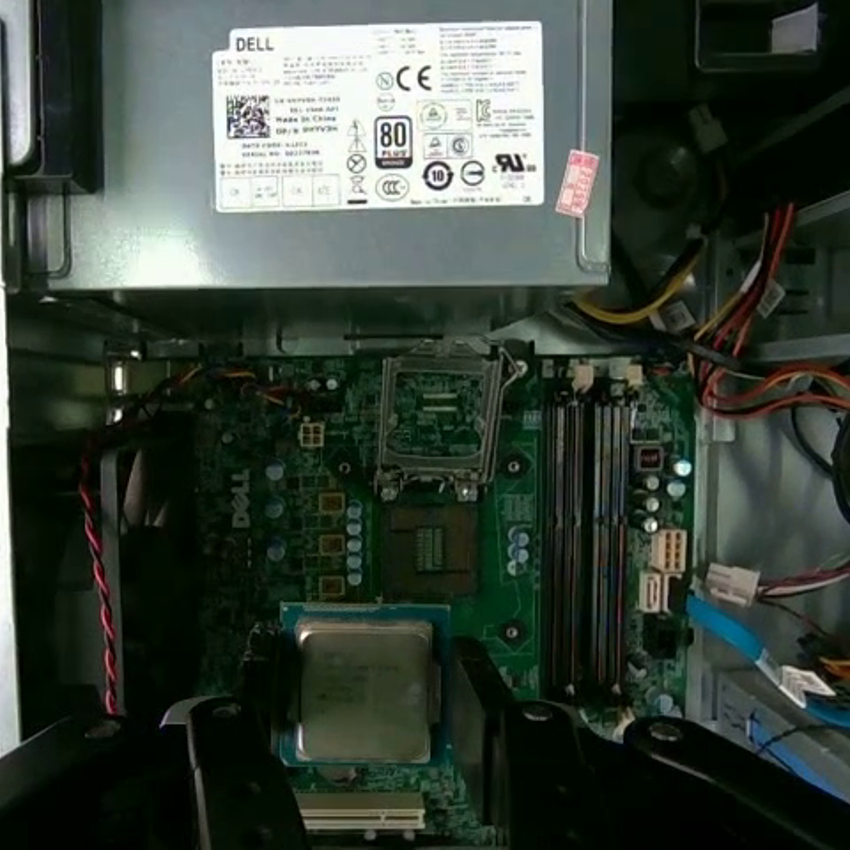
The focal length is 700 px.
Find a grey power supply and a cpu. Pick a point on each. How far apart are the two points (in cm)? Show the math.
Grey power supply: pixel (323, 140), depth ≈ 16.4 cm
Cpu: pixel (363, 686), depth ≈ 15.6 cm
Gap across the image ≈ 12.5 cm
Depth gap = 16.4 − 15.6 = 0.8 cm
Straight-line distance = √(gap across the image² + depth gap²) = √(12.5² + 0.8²) = 12.5 cm
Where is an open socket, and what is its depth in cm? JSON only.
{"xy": [438, 540], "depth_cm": 31.1}
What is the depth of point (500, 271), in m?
0.17
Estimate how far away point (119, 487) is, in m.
0.17
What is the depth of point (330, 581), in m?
0.31
